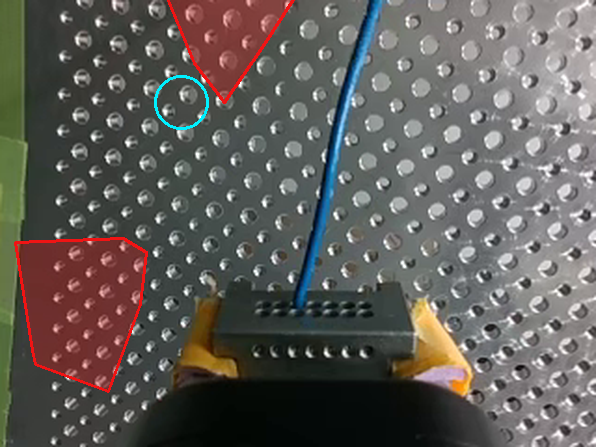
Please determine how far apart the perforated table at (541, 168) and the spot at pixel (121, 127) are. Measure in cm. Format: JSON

{"estimate_cm": 22.2}

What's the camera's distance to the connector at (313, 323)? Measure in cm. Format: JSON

{"estimate_cm": 11.6}

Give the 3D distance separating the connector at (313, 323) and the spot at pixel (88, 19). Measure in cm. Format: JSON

{"estimate_cm": 25.3}

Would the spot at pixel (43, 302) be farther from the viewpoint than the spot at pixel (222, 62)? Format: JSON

{"estimate": true}

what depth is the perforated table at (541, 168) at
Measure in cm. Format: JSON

{"estimate_cm": 28.1}

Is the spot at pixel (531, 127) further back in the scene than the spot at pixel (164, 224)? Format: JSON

{"estimate": false}

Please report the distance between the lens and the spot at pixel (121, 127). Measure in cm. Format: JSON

{"estimate_cm": 31.2}

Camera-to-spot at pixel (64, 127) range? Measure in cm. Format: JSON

{"estimate_cm": 31.9}

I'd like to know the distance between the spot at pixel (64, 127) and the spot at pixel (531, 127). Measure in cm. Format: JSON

{"estimate_cm": 25.0}

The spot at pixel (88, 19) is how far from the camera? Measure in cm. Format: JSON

{"estimate_cm": 30.2}

